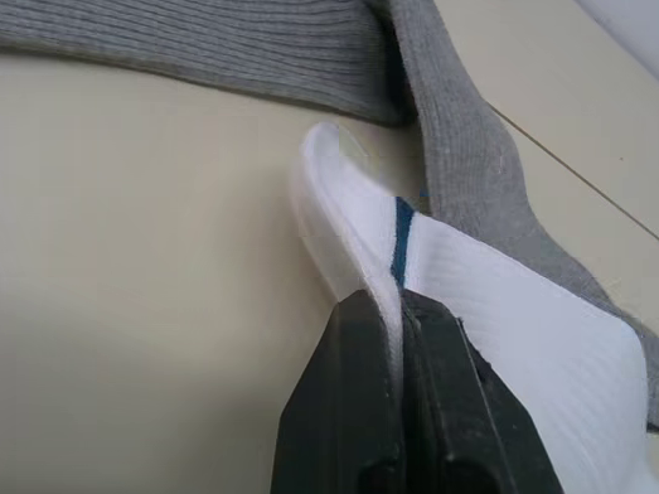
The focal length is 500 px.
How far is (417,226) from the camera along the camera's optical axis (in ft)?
0.38

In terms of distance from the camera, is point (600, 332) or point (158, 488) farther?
point (600, 332)

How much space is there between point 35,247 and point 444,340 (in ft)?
0.24

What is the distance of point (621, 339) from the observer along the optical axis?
0.417ft

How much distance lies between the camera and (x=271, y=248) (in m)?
0.11

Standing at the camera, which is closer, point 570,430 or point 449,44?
point 570,430

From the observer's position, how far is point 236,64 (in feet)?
0.44

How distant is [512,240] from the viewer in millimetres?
161

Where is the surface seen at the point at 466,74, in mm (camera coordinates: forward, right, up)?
(162, 45, 56)

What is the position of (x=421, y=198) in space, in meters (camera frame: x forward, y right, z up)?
(0.152, 0.028, 0.015)

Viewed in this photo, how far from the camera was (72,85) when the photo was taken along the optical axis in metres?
0.11

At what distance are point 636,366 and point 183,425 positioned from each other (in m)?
0.12

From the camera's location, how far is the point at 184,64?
4.84 inches

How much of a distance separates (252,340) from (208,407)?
0.051ft

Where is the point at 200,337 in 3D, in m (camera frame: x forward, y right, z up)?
(0.095, -0.025, -0.017)

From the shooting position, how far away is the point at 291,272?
0.11 metres

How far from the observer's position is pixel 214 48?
131mm

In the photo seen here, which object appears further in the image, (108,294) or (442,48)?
(442,48)

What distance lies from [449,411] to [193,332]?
53mm
